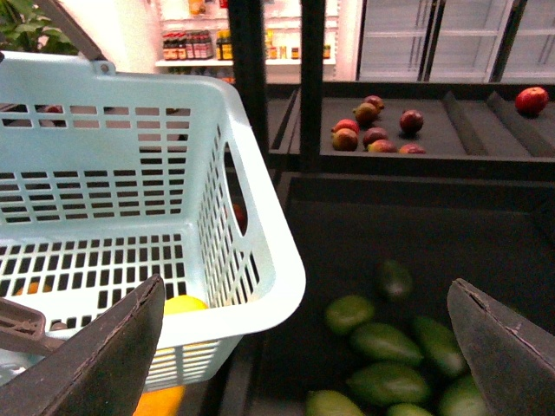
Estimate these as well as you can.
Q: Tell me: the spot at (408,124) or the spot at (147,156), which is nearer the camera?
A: spot at (147,156)
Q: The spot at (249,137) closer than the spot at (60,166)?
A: yes
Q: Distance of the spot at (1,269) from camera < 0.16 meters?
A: no
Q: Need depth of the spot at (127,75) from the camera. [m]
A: 0.344
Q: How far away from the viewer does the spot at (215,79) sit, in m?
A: 0.379
